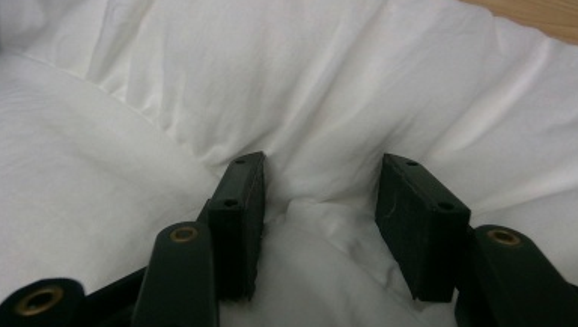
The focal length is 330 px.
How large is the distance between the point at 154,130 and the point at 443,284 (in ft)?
0.417

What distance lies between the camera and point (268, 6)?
0.408ft

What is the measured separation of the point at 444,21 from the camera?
0.382ft

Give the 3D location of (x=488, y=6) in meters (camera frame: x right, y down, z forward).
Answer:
(0.109, -0.085, 0.177)

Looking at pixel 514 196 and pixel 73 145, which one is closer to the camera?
pixel 514 196

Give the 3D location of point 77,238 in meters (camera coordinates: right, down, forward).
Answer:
(-0.070, 0.025, 0.108)

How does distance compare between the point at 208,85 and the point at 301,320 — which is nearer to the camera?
the point at 301,320

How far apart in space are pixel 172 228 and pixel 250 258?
0.020 m

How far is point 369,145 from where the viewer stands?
0.107 meters

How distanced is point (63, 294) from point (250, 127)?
80mm

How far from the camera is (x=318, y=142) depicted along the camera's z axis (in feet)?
0.371

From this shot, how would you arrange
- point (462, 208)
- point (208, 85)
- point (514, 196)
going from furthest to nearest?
point (208, 85), point (514, 196), point (462, 208)

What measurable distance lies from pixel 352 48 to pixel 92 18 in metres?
0.139

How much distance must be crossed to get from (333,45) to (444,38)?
0.128 feet

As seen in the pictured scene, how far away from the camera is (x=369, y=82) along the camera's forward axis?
11.2 cm

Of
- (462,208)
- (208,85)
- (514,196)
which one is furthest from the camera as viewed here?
(208,85)

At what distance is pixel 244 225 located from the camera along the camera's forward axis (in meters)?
0.075

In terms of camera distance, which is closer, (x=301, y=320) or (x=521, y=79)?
(x=301, y=320)

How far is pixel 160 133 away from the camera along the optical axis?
145 millimetres

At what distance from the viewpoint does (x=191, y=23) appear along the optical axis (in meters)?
0.136

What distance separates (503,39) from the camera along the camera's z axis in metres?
0.119

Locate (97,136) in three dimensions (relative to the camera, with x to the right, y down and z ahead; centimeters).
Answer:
(-8.9, -1.3, 15.1)

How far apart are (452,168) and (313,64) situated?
0.190 feet
